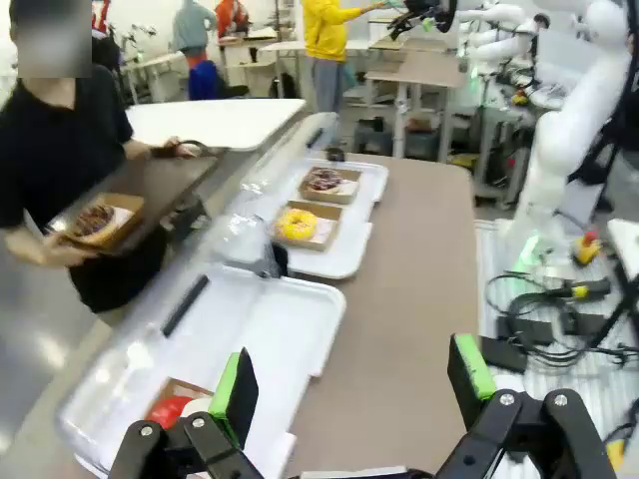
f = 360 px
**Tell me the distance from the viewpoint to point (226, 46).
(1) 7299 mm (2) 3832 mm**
2

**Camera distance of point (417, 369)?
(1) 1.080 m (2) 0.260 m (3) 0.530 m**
3

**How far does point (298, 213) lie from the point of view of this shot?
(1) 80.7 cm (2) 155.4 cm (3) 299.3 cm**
1

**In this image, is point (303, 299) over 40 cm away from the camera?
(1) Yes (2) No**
1

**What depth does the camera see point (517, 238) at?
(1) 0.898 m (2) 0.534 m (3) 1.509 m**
1

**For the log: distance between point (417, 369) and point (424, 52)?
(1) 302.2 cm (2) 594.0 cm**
1

